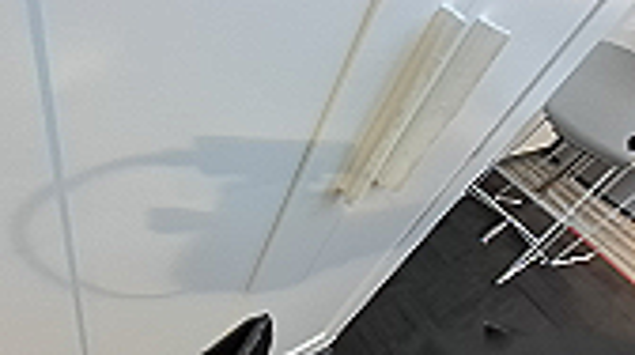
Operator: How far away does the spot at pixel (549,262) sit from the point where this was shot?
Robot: approximately 203.8 centimetres
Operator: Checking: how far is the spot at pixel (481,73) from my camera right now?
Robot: approximately 33.3 centimetres
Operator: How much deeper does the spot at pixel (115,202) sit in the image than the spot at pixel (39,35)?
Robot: approximately 9.3 centimetres
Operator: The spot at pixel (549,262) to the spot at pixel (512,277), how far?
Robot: approximately 41.9 centimetres
